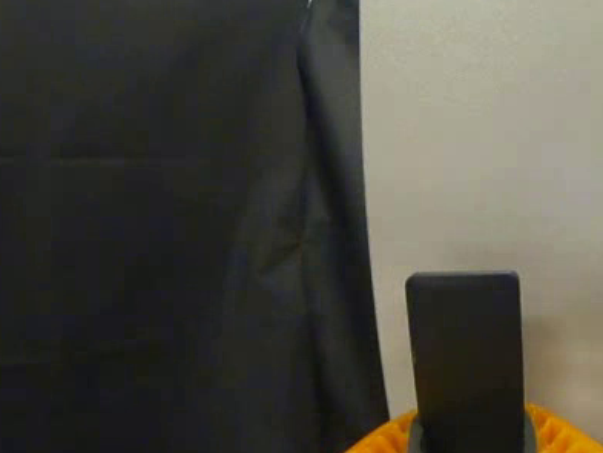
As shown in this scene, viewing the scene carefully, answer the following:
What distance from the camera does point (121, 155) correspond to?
1080 millimetres

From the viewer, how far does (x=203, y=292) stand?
1.152 meters

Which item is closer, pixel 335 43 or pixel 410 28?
pixel 410 28

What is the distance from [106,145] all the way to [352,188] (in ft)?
1.885

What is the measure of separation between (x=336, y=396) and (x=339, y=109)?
2.335 ft

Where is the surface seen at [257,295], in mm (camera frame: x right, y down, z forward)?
(-109, 179, 1131)

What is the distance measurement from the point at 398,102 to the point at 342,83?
3.066ft

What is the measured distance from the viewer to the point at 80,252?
1.008 m

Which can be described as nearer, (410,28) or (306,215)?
(410,28)

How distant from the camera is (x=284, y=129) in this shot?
3.694ft

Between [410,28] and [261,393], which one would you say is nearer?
[410,28]

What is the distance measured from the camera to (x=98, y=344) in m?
0.994

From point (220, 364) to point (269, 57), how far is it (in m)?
0.840

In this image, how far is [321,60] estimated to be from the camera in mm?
1097

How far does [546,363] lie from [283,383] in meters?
1.025

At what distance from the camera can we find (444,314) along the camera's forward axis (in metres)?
0.120

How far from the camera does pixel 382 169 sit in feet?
0.575

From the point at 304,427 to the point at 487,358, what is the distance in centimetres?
109.4

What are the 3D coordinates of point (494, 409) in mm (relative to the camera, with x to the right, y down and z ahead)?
(49, 58, 118)

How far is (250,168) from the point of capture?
3.802 feet

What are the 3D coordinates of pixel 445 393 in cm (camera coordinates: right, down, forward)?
(3.6, 5.2, 12.2)
